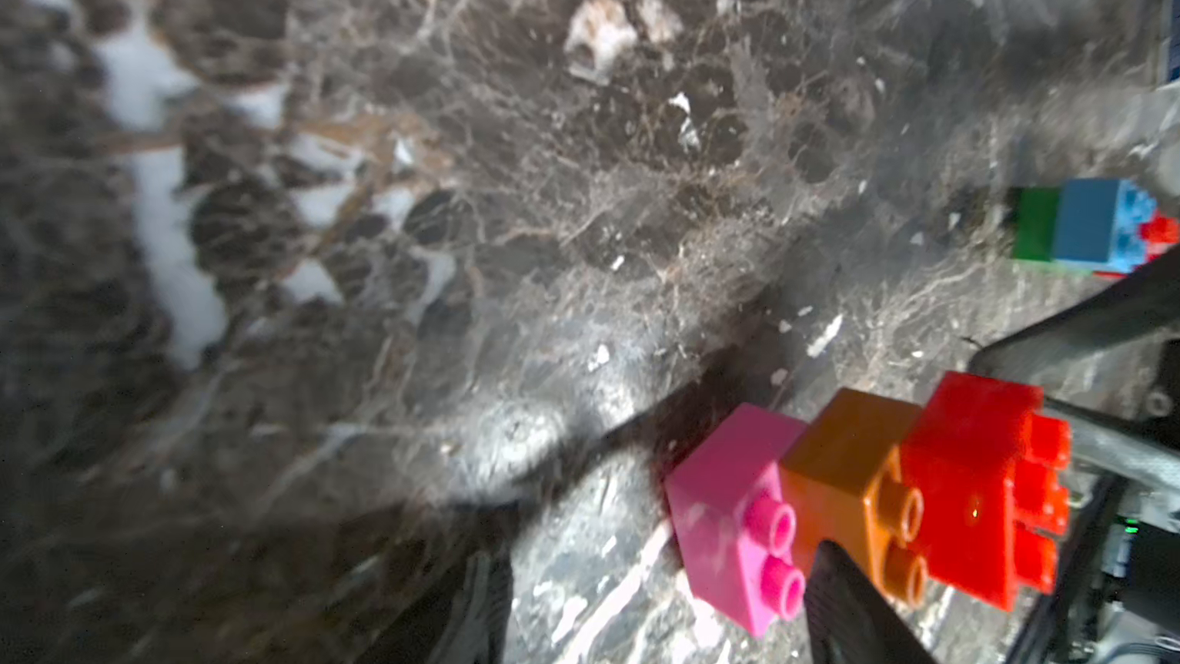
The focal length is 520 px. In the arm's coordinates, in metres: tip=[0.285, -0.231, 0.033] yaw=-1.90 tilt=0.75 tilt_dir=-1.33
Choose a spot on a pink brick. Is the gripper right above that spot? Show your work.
Pink brick: pixel (731, 514)
Going straight down, the gripper lands at: (595, 518)
Error right in the image ≈ 0.019 m
Error up in the image ≈ 0.004 m
Image right, in the arm's axes = (cos(yaw), sin(yaw)) = (cos(-1.90), sin(-1.90)) = (-0.323, -0.946)
Image up, in the arm's axes = (-sin(yaw), cos(yaw)) = (0.946, -0.323)
Move = error right * image right + error up * image up = 0.019 * (-0.323, -0.946) + 0.004 * (0.946, -0.323) = (-0.002, -0.019) m
New position = tip + move = (0.285, -0.231) + (-0.002, -0.019) = (0.283, -0.250) m
Length of the move = sqrt((-0.002)^2 + (-0.019)^2) = 0.019 m
Lined up (within 0.02 m)? 0.019 < 0.02, so yes
